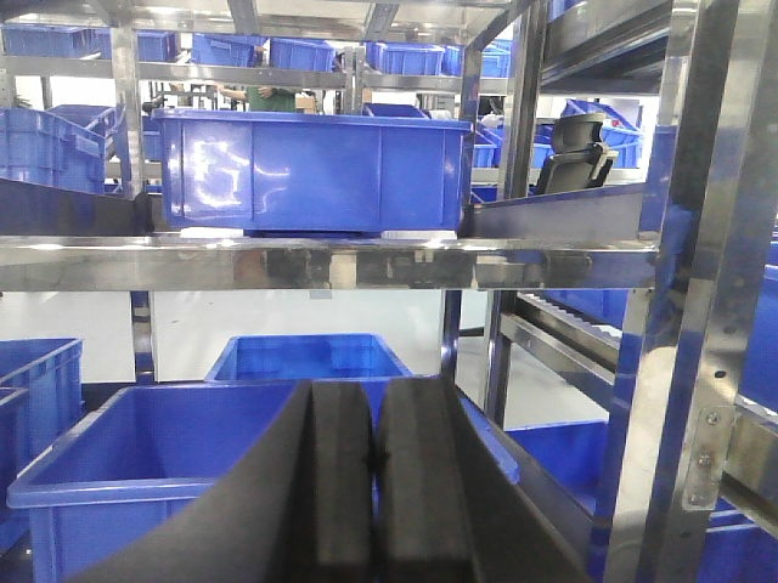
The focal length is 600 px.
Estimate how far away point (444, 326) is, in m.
1.196
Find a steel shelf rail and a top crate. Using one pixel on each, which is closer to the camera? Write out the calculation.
Steel shelf rail: at (305, 260), depth ≈ 49.5 cm
Top crate: at (317, 170), depth ≈ 86.9 cm
Depths: 49.5 < 86.9
Answer: steel shelf rail
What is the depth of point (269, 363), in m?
1.271
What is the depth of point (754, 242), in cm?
57.0
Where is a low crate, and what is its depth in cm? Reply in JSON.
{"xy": [135, 487], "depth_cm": 53.5}
